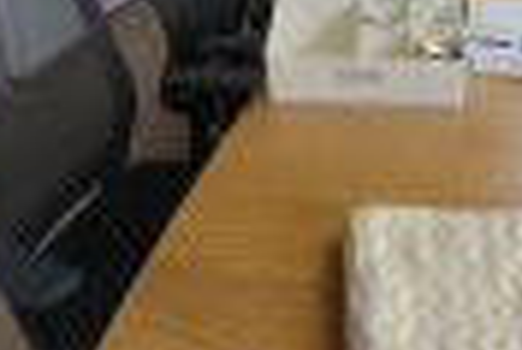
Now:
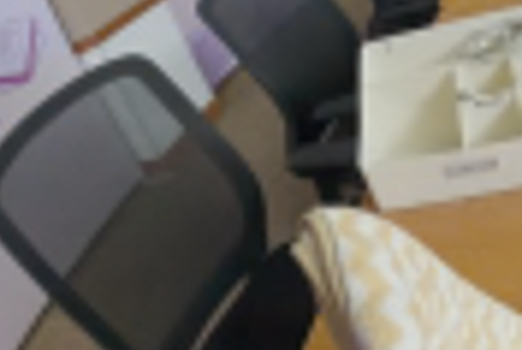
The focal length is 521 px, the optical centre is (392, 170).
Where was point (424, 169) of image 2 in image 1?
[320, 69]
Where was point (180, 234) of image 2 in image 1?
[55, 122]
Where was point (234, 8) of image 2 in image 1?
out of view
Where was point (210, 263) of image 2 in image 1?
[74, 159]
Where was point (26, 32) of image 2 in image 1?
out of view
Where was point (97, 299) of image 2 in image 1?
out of view
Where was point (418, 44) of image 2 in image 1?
out of view
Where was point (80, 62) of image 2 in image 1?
out of view
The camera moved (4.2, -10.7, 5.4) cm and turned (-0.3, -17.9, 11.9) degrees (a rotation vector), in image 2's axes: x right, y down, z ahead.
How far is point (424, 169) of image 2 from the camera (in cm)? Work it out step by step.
In image 1: (320, 69)
Lens distortion: small
With the camera's turn undone = (320, 69) rotated by (0.3, 17.9, -11.9) degrees = (463, 66)
Disparity in y = 66 - 169 = -103 px
Pixels from centre = 66 - 170 = -104 px
Depth = (focal length × move down - pixels from centre × move ahead) / disparity = (521 × (-10.7) - (-104) × 5.4) / (-103) = (-5574.7 - (-561.6)) / (-103) = -5013.1 / (-103) = 48.7 cm
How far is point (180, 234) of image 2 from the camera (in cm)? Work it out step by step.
In image 1: (55, 122)
Lens distortion: too large to triangulate
Depth ≈ 87.8 cm
